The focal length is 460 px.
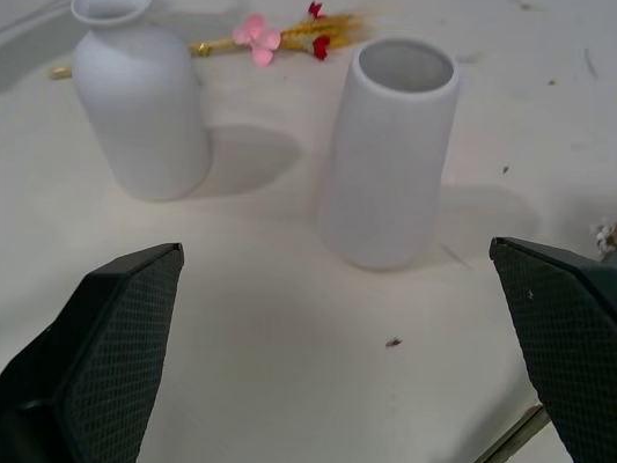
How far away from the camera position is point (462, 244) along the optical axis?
12.89 inches

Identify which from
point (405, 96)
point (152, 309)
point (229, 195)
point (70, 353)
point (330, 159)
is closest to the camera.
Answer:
point (70, 353)

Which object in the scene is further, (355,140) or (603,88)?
(603,88)

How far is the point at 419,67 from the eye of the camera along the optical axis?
9.61 inches

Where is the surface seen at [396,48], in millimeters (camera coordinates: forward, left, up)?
(242, -47, 99)

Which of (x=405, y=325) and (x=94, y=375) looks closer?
(x=94, y=375)

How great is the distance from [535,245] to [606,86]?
45.7 cm

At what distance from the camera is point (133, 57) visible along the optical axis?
0.258 m

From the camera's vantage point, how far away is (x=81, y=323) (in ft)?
0.215

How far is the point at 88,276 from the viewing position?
2.99 inches

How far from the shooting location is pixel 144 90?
0.268 meters

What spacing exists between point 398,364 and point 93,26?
0.260 meters

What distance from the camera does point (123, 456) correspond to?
2.78 inches

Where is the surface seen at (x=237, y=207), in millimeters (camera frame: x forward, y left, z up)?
(344, 53, 18)

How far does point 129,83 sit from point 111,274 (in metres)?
0.223

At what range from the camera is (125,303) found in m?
0.072

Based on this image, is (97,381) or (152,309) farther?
(152,309)

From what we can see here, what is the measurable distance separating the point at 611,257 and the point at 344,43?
0.314m

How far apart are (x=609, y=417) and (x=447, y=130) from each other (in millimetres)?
192

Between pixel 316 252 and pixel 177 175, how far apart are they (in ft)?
0.370

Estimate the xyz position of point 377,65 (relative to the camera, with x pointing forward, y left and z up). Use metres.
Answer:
(0.247, -0.038, 0.091)

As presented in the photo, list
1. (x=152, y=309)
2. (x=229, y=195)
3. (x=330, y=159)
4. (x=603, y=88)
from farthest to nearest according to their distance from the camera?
(x=603, y=88) > (x=229, y=195) > (x=330, y=159) > (x=152, y=309)

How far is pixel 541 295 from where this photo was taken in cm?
8.4
